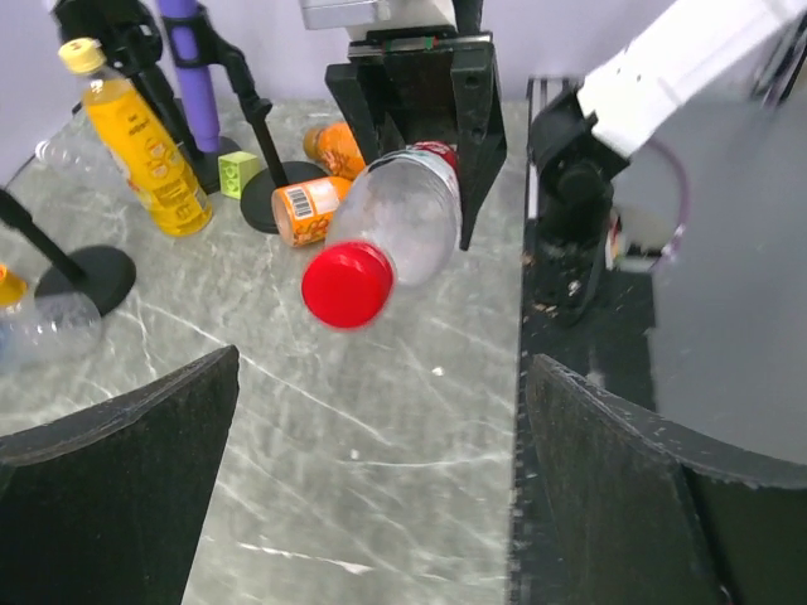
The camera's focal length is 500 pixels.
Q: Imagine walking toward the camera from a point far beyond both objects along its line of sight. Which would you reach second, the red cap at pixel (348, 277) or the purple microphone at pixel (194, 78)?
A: The red cap.
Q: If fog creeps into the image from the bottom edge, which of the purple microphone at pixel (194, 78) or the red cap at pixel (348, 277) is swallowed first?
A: The red cap.
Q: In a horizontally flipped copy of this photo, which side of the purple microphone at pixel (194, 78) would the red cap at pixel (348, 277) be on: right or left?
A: Left.
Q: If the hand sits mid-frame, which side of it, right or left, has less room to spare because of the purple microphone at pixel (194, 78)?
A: Left.
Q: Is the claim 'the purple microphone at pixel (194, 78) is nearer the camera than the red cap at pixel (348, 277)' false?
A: Yes.
